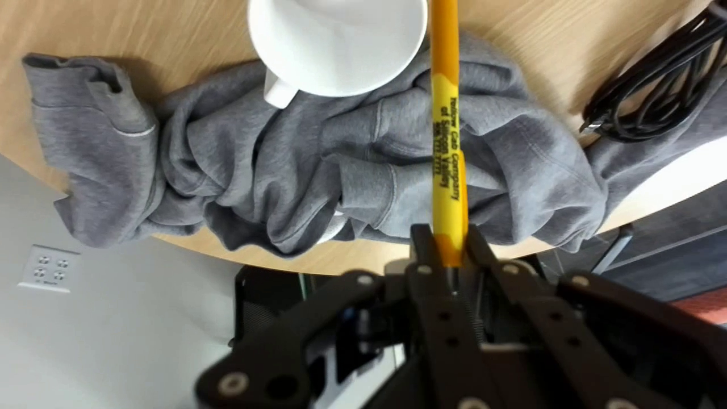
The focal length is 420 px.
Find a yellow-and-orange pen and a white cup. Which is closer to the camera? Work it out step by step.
Yellow-and-orange pen: at (450, 215), depth ≈ 15.1 cm
White cup: at (337, 46), depth ≈ 26.8 cm
Depths: 15.1 < 26.8
Closer: yellow-and-orange pen
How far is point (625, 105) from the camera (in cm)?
41.6
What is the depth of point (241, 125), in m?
0.31
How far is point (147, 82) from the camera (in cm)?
33.8
